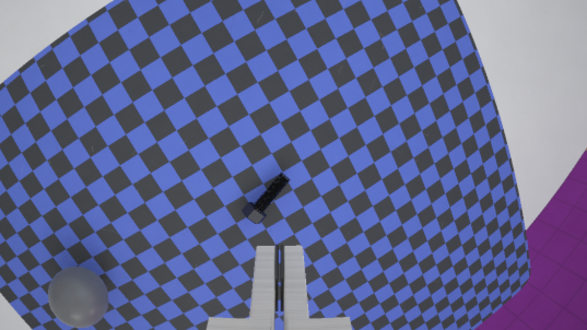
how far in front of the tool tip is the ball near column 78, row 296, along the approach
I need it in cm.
About 2.3 cm.
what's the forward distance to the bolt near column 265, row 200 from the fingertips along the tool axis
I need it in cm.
About 7.4 cm.
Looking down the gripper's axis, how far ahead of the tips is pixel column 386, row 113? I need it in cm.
About 10.5 cm.
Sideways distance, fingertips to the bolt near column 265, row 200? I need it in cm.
0.8 cm left.
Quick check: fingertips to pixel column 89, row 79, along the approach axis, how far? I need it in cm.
About 7.6 cm.
